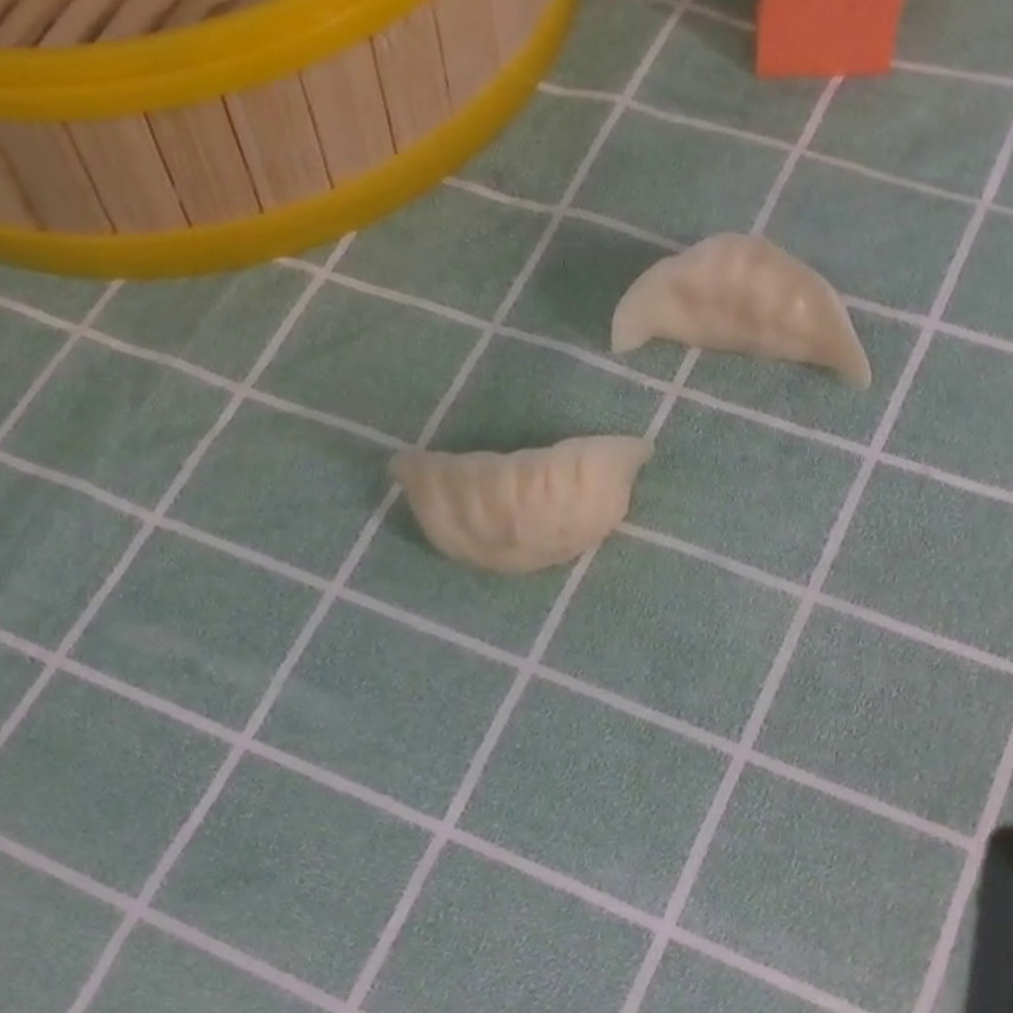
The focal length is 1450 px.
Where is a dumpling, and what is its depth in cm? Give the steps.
Pixel: (518, 508)
Endpoints: (416, 516), (628, 498)
Span in the image = sqrt((628 - 416)**2 + (516 - 498)**2) = 213 px
Real span ~ 4.7 cm
Depth = focal length * real span / span in the image = 1450 * 4.7 / 213 = 32.0 cm
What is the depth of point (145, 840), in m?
0.300
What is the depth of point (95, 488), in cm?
34.5
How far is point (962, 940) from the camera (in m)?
0.274
